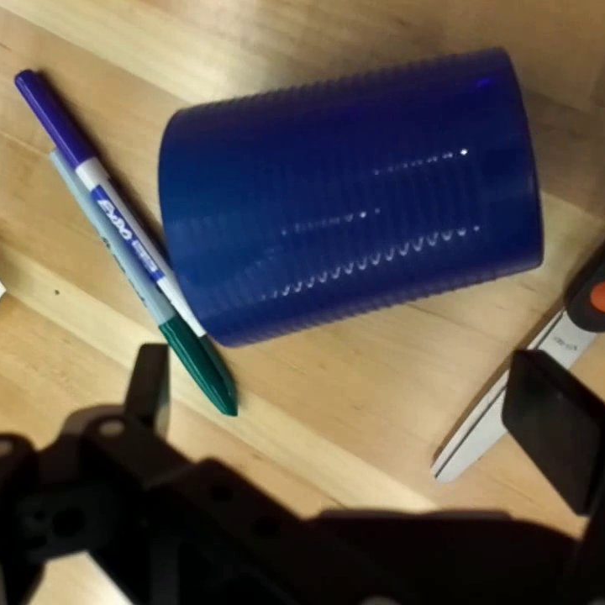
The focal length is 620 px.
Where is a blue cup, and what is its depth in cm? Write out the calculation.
Location: (351, 198)
Opposite edges: (166, 236), (533, 162)
Apparent size = sqrt((533 - 166)^2 + (236 - 162)^2) = 374 px
Real size ≈ 9.3 cm
Depth = focal length * real size / apparent size = 620 * 9.3 / 374 = 15.4 cm
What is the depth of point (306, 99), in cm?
16.7
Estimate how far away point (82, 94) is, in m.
0.26
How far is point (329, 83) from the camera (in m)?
0.17
